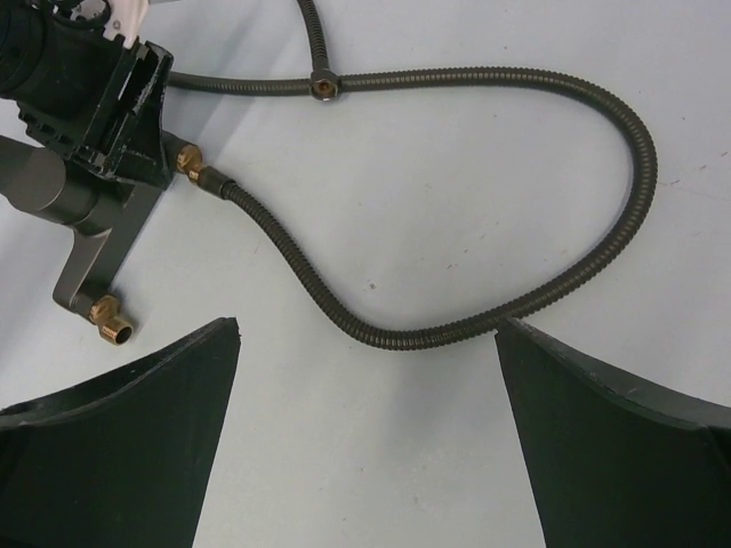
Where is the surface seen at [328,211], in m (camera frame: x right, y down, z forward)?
(-0.034, -0.052, 0.357)

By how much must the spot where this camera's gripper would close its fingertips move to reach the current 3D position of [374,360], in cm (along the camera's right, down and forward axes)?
(0.4, 4.2, 16.6)

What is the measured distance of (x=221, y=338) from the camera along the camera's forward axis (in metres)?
0.132

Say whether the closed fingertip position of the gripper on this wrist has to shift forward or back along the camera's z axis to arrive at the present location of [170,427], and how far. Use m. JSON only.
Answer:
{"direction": "back", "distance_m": 0.049}

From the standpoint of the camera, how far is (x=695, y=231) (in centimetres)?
28.0

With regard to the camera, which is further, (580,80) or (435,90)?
(435,90)

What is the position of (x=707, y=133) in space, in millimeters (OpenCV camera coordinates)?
(224, -96, 293)

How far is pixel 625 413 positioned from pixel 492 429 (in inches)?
8.77

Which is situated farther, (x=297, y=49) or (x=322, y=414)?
(x=297, y=49)

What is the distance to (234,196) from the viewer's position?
1.210ft

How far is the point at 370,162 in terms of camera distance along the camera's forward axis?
0.358 meters

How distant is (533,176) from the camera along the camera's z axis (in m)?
0.318

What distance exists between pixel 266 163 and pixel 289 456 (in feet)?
0.779

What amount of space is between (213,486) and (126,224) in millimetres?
230

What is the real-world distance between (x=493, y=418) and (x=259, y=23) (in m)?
0.413

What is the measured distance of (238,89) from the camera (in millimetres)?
406

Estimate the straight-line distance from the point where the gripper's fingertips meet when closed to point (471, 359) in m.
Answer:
0.167

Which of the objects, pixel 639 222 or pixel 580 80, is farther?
pixel 580 80

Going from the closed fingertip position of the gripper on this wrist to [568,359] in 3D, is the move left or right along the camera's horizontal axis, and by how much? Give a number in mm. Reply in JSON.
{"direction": "right", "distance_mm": 47}

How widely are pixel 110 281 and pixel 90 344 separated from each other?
2.23 inches

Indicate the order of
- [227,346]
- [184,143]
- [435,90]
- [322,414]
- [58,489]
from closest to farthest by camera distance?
[58,489]
[227,346]
[322,414]
[435,90]
[184,143]

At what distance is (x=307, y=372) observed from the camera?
326mm

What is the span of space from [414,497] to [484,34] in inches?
13.88

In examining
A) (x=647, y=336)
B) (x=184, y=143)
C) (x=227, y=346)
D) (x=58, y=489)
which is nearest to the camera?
(x=58, y=489)

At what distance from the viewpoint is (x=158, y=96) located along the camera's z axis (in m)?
0.331

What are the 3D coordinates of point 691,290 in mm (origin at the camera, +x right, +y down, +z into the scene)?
(197, 8, 271)

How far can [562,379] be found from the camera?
0.099m
